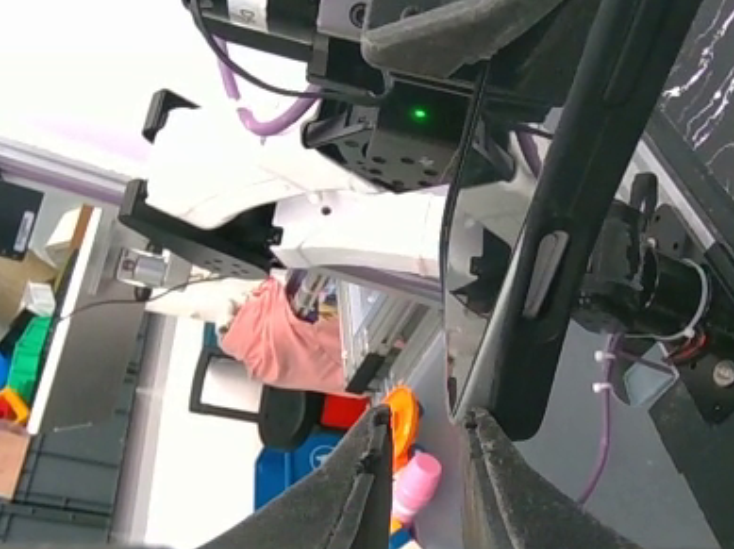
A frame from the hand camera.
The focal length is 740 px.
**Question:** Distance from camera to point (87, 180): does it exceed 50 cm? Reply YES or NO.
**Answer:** YES

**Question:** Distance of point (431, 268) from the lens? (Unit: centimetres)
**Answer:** roughly 52 cm

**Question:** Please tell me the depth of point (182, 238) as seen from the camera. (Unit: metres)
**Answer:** roughly 0.50 m

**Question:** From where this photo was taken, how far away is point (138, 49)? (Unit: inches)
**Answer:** roughly 28 in

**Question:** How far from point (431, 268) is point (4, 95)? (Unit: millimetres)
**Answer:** roughly 471 mm

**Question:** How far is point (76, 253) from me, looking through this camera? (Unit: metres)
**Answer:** roughly 3.09 m

